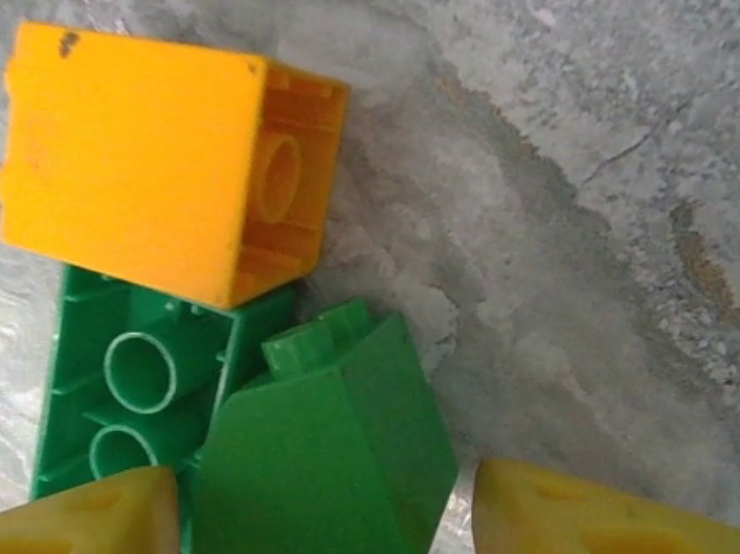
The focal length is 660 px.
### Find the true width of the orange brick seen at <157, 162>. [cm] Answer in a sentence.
Side to side, the width of the orange brick seen at <157, 162> is about 3.1 cm.

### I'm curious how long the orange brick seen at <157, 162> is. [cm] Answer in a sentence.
Judging from the image, the orange brick seen at <157, 162> is about 4.8 cm long.

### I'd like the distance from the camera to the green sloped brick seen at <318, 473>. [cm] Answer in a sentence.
From the look of it, the green sloped brick seen at <318, 473> is 8.1 cm from the camera.

